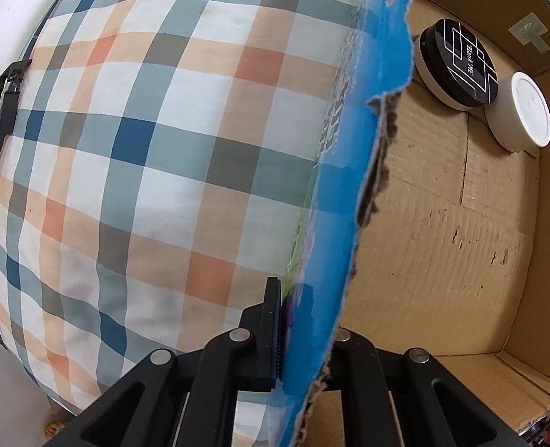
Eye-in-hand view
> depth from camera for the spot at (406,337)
16.0 cm
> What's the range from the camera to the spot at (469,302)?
16.0 cm
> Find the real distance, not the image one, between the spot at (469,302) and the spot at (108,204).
29.5 cm
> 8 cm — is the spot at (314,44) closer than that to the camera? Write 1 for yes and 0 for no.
0
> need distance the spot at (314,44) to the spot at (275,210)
12.8 cm
